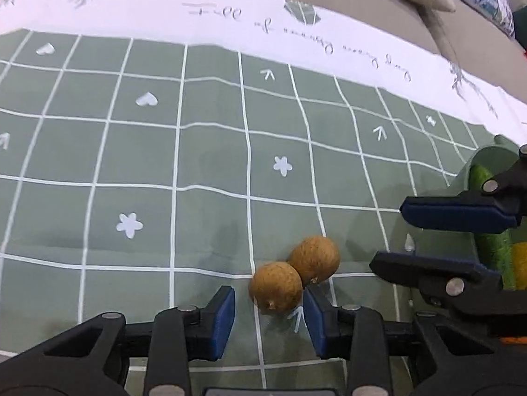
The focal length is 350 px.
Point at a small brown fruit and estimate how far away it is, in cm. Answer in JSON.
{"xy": [315, 258], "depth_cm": 18.3}
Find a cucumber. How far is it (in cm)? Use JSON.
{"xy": [493, 247], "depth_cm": 19.3}
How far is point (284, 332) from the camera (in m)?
0.179
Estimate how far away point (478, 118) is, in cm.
40.0
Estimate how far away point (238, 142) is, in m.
0.228
